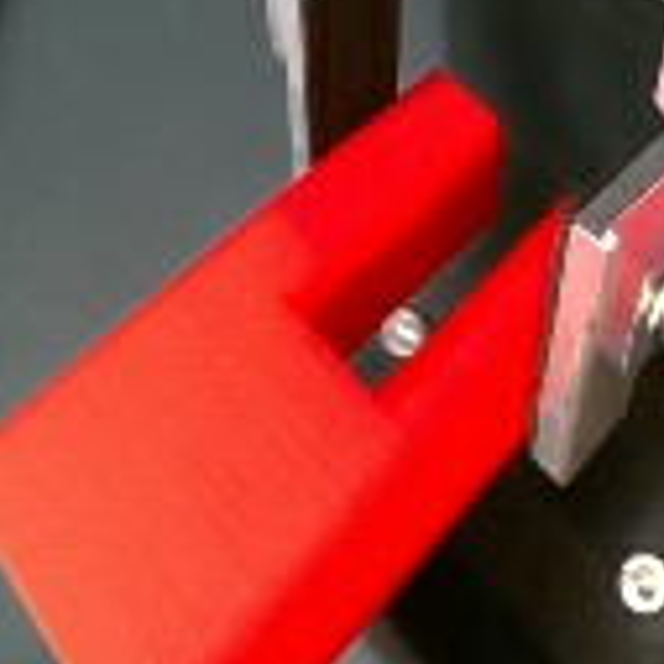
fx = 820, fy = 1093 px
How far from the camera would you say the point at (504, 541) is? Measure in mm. Approx. 192 mm
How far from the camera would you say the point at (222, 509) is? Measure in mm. Approx. 120 mm
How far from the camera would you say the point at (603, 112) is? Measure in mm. Approx. 176 mm
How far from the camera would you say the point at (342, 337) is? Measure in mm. Approx. 148 mm
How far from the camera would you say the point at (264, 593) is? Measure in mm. Approx. 113 mm
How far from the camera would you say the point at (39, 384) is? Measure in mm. Approx. 317 mm
